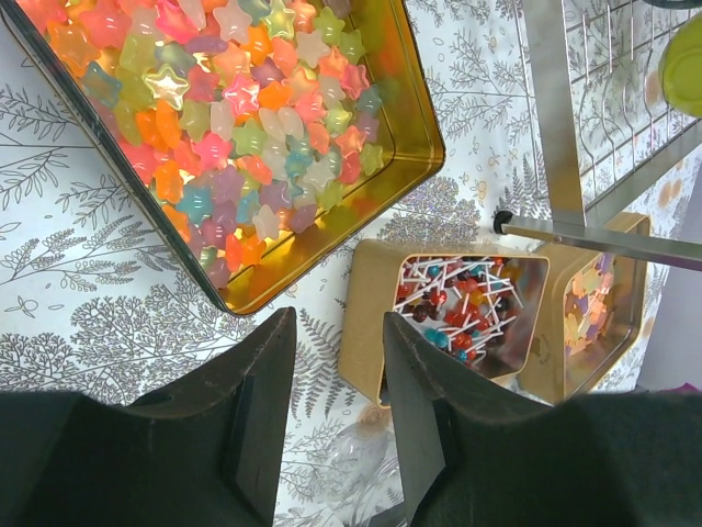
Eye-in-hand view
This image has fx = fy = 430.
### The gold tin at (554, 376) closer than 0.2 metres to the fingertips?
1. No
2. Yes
1.

